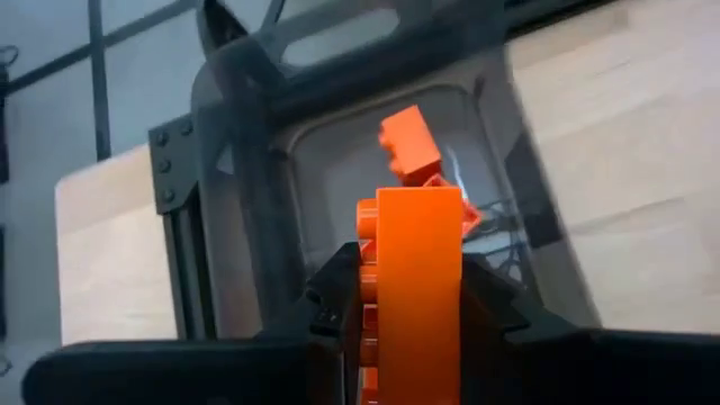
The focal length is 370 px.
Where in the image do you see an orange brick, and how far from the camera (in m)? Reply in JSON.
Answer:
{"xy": [411, 280], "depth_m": 0.082}

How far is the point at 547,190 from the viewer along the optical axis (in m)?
0.20

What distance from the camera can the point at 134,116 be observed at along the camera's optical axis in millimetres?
1444

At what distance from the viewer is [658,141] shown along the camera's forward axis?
188 millimetres

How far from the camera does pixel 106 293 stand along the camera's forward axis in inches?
10.14

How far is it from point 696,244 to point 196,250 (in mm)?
271

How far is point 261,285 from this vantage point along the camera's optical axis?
0.697ft

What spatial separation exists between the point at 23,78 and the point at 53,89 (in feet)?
0.72

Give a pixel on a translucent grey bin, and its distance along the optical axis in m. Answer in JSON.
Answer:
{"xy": [243, 169], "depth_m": 0.223}

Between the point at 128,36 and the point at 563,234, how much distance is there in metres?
1.89

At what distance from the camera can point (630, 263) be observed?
0.18 m

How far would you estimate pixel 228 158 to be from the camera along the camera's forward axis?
22.4 cm

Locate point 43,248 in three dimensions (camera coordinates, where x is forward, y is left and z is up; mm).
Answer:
(1441, 1278, -168)

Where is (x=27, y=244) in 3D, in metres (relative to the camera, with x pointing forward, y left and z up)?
(1.466, 1.364, -0.157)

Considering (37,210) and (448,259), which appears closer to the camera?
(448,259)

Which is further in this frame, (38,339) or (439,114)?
(38,339)

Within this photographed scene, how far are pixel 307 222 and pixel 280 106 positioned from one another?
0.07m

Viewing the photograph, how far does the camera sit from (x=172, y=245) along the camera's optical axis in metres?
0.23

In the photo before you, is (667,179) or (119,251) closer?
(667,179)
